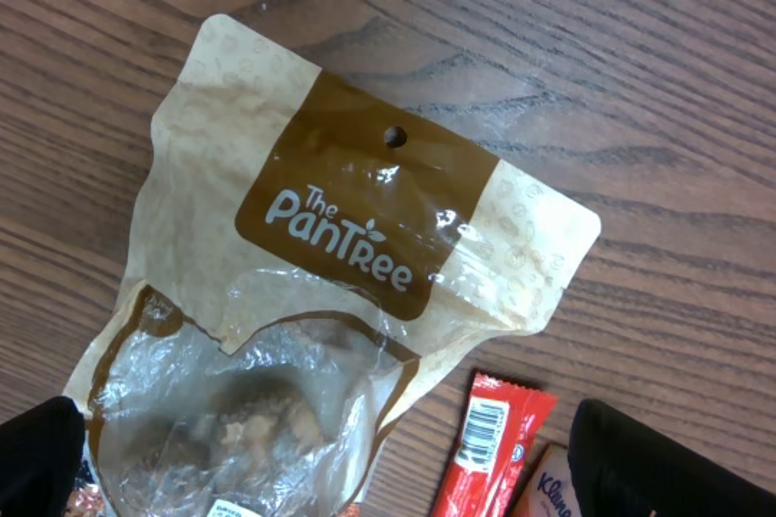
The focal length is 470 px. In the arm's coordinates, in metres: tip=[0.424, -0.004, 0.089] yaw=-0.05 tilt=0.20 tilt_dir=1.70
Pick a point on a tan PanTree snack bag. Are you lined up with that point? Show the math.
Tan PanTree snack bag: at (349, 246)
Going straight down, the gripper lands at: (324, 308)
Offset right in the picture ≈ 0.008 m
Offset up in the picture ≈ 0.021 m
Picture right, in the arm's axes = (cos(yaw), sin(yaw)) = (cos(-0.05), sin(-0.05)) = (0.999, -0.050)
Picture up, in the arm's axes = (-sin(yaw), cos(yaw)) = (0.050, 0.999)
Move = offset right · picture right + offset up · picture up = 0.008 · (0.999, -0.050) + 0.021 · (0.050, 0.999) = (0.009, 0.021) m
New position = tip + move = (0.424, -0.004) + (0.009, 0.021) = (0.433, 0.017) m
Length of the move = √(0.009² + 0.021²) = 0.023 m
Lined up (within 0.02 m)? 0.023 ≥ 0.02, so no
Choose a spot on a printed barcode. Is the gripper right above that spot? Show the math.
Printed barcode: at (486, 415)
Going straight down, the gripper lands at: (324, 308)
Offset right in the picture ≈ 0.067 m
Offset up in the picture ≈ -0.053 m
Picture right, in the arm's axes = (cos(yaw), sin(yaw)) = (cos(-0.05), sin(-0.05)) = (0.999, -0.050)
Picture up, in the arm's axes = (-sin(yaw), cos(yaw)) = (0.050, 0.999)
Move = offset right · picture right + offset up · picture up = 0.067 · (0.999, -0.050) + (-0.053) · (0.050, 0.999) = (0.064, -0.056) m
New position = tip + move = (0.424, -0.004) + (0.064, -0.056) = (0.488, -0.060) m
Length of the move = √(0.064² + (-0.056)²) = 0.085 m
Lined up (within 0.02 m)? 0.085 ≥ 0.02, so no
